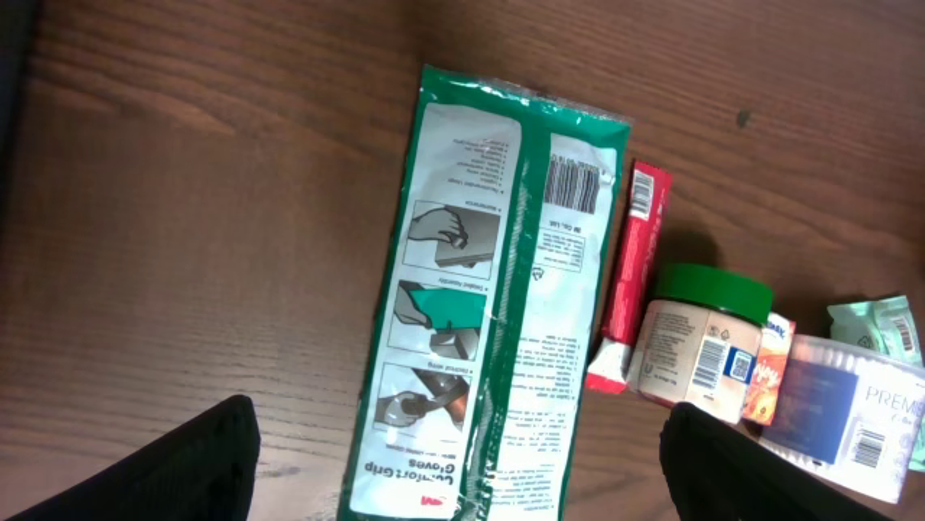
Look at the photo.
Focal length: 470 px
Query: How much reach is still needed along the approach axis to get level with the barcode at (573,178)?
Result: 216 millimeters
Query: can u tell if the barcode at (573,178) is left or right of gripper
Result: right
Query: For the gripper to line up with the packet at (460,450), what vertical move in the gripper's own frame is needed?
Result: 144 millimeters down
Query: Need the left-right offset of the packet at (460,450) wrt the fingertips.
Result: 3 millimeters left
Query: how far do the fingers have to go forward to get to the packet at (460,450)
Result: 123 millimeters
